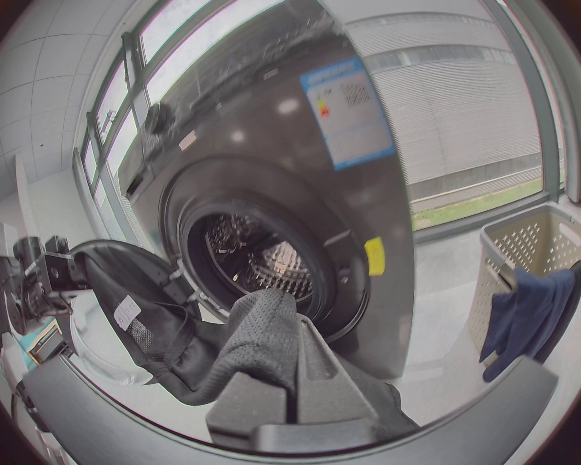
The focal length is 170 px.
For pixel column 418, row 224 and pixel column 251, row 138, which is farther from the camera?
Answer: Pixel column 418, row 224
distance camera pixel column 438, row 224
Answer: About 84 centimeters
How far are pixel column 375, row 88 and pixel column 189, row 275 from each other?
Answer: About 51 centimeters
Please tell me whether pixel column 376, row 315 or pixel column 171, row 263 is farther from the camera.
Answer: Pixel column 171, row 263
